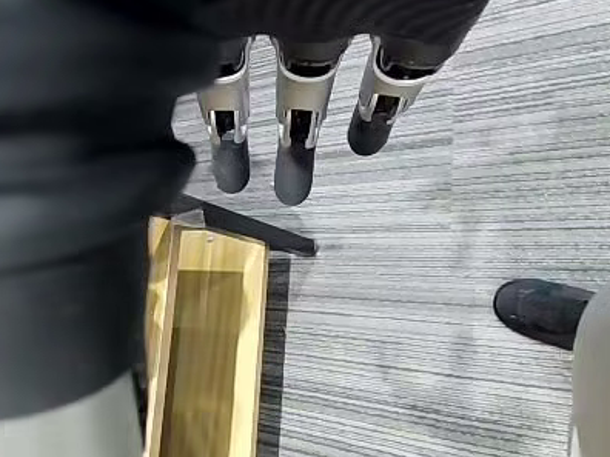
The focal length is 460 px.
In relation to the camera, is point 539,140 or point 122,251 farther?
point 539,140

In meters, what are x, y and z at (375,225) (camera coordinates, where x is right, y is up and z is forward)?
(0.094, 0.004, 0.646)

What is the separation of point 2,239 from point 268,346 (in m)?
0.677

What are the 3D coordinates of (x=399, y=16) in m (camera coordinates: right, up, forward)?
(0.015, 0.035, 0.077)

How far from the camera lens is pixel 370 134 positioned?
0.166m

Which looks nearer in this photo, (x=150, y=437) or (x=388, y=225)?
(x=150, y=437)

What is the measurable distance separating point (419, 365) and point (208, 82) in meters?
0.585

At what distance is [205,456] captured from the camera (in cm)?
58.3

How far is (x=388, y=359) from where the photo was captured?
61.4cm

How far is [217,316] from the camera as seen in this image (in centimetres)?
60.3

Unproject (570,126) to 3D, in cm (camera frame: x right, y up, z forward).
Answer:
(30.1, 11.7, 55.5)

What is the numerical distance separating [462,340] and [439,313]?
0.040 metres

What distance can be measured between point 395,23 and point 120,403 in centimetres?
7.3

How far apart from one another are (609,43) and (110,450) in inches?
25.83

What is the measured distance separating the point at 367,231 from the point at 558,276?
0.741ft

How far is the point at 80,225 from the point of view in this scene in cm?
4.9

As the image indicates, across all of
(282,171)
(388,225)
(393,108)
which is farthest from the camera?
(388,225)

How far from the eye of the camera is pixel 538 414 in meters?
0.534

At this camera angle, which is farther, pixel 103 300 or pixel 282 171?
pixel 282 171

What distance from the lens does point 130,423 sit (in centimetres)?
6.4

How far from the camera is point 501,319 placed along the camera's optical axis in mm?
554

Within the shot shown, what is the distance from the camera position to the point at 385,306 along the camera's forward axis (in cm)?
62.4

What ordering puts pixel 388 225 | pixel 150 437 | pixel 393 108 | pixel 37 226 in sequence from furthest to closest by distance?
pixel 388 225
pixel 150 437
pixel 393 108
pixel 37 226
